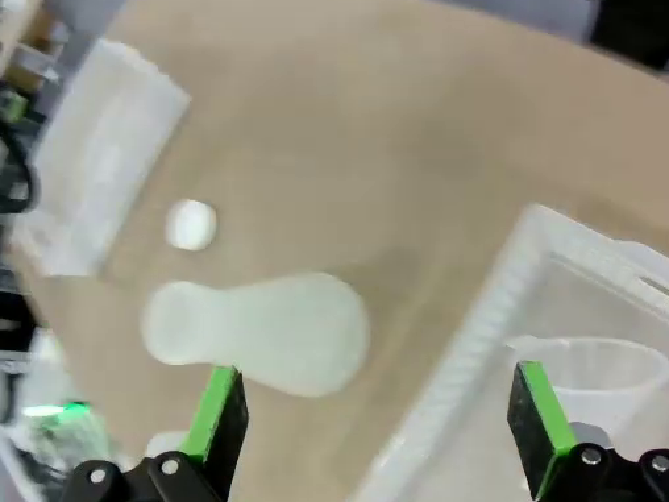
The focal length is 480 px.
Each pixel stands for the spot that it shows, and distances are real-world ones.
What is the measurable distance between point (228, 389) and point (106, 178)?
481 millimetres

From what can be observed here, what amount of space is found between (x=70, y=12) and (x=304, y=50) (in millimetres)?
4009

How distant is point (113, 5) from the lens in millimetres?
2852

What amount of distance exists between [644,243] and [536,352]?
0.114m

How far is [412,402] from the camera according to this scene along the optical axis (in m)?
0.353

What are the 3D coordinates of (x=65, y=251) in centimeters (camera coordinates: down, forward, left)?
(0.0, 52.0, 33.2)

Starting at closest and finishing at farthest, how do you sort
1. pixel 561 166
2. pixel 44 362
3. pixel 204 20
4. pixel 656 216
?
pixel 656 216
pixel 561 166
pixel 204 20
pixel 44 362

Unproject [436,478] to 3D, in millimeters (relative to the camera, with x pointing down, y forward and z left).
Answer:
(176, 331, -77)

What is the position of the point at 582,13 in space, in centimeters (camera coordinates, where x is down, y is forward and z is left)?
(-74.2, 120.2, -76.1)

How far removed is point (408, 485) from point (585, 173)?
0.278 m

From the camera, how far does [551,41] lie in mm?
352

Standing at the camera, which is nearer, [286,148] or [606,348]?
[606,348]

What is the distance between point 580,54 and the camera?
0.337 m

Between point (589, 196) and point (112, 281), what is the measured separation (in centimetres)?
53.6

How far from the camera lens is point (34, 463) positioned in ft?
2.442

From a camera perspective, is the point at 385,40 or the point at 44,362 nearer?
the point at 385,40

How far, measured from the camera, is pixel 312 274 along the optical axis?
1.347 feet

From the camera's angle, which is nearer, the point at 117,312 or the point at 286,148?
the point at 286,148

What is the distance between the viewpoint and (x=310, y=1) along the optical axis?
49.9 cm

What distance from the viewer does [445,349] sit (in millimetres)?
350

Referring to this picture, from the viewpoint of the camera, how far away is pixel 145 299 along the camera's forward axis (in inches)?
20.44

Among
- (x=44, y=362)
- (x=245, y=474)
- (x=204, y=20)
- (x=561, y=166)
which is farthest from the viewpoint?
(x=44, y=362)

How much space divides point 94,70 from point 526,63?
58.7cm
